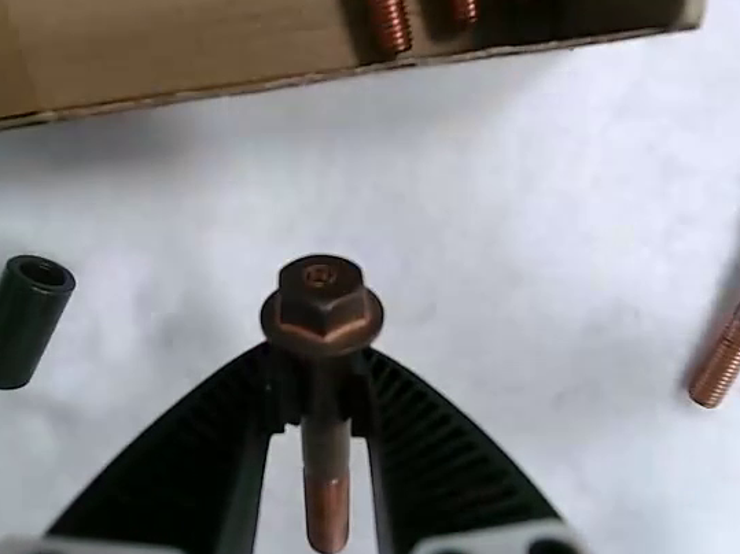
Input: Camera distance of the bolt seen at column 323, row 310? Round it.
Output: 0.11 m
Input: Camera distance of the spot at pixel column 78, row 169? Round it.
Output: 0.17 m
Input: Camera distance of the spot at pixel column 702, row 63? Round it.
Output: 0.17 m
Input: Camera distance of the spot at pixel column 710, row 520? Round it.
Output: 0.22 m
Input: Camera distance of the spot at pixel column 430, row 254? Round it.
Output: 0.18 m
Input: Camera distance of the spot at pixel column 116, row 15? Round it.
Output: 0.16 m
